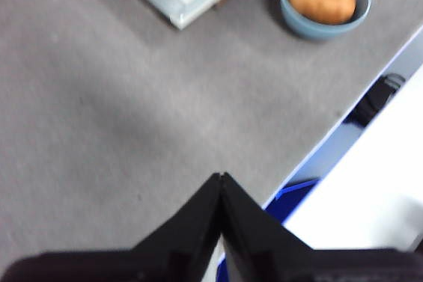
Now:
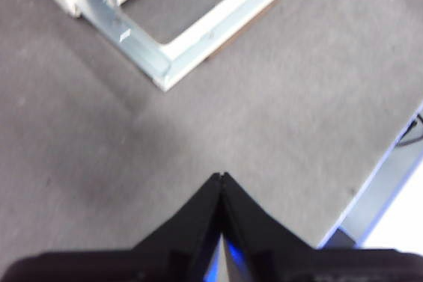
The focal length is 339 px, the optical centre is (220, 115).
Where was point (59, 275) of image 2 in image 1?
on the gripper
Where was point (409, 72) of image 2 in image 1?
[392, 22]
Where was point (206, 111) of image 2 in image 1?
[214, 50]
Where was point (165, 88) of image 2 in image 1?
[181, 26]
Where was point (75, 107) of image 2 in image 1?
[101, 43]
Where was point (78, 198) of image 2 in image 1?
[107, 116]
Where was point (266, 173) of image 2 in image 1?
[265, 101]
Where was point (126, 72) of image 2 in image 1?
[144, 16]
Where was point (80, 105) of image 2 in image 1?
[105, 42]
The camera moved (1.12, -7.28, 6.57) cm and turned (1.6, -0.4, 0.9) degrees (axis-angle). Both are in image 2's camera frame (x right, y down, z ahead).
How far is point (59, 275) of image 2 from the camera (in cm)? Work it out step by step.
Same point in image 1: it moves with the camera, so can't triangulate
Depth ≈ 5.3 cm
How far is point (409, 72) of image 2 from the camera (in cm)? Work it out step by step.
Same point in image 1: (392, 22)
Lens distortion: small
Without the rotation = (392, 22) rotated by (-1.6, 0.4, -0.9) degrees = (392, 29)
Parallax in y = 29 − 72 = -43 px
Pixels from centre = 29 − 115 = -86 px
Depth = (focal length × move down − pixels from centre × move ahead) ÷ parallax = (339 × (-7.28) − (-86) × 6.57) ÷ (-43) = (-2467.92 − (-565.02)) ÷ (-43) = -1902.9 ÷ (-43) = 44.3 cm
